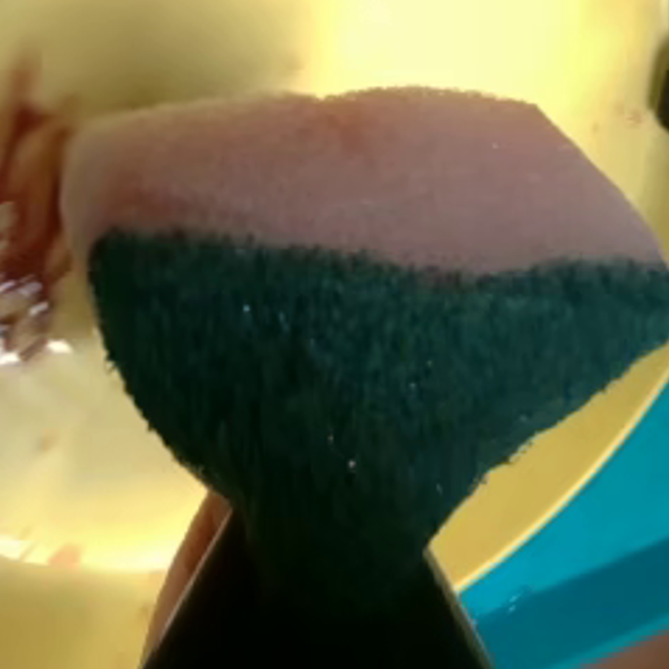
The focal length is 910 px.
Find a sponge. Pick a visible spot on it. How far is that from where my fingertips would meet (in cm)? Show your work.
Where the fingertips would meet: pixel (305, 540), depth ≈ 9.5 cm
Sponge: pixel (382, 281), depth ≈ 6.3 cm
Ahead = object depth - fingertip depth = 6.3 - 9.5 = -3.2 cm
Right of the fingertips ≈ 0.6 cm
Down from the fingertips ≈ -2.9 cm
Straight-line distance = sqrt(ahead^2 + right^2 + down^2) = sqrt((-3.2)^2 + 0.6^2 + (-2.9)^2) = 4.4 cm
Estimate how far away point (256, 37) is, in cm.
12.9
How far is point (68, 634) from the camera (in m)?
0.152
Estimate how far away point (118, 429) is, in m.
0.146
